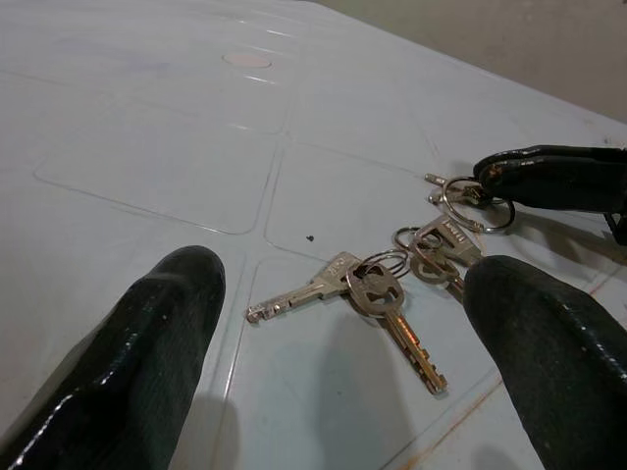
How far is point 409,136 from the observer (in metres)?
0.287

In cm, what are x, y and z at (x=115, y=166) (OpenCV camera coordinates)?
(-9.9, -3.4, 19.8)

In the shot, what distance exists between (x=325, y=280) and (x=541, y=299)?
0.087 metres

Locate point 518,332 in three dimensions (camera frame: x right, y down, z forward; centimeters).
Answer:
(4.2, 2.0, 8.0)

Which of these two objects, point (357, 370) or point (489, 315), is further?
point (357, 370)

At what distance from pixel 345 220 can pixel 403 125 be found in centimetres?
14.9

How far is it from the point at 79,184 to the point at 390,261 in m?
0.144

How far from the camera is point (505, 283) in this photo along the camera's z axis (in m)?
0.086

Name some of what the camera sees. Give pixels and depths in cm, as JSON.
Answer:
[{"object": "keys", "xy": [378, 290], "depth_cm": 14.9}]

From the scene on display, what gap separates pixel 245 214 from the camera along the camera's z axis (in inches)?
7.13

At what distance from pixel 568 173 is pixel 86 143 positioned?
256mm

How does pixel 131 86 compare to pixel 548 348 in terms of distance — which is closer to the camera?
pixel 548 348

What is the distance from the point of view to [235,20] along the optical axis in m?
0.554

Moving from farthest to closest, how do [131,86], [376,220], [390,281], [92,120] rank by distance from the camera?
[131,86] → [92,120] → [376,220] → [390,281]

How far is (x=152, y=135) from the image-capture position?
22.9cm

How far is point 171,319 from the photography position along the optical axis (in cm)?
6.8

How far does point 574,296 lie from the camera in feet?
0.234

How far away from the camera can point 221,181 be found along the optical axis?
201 mm
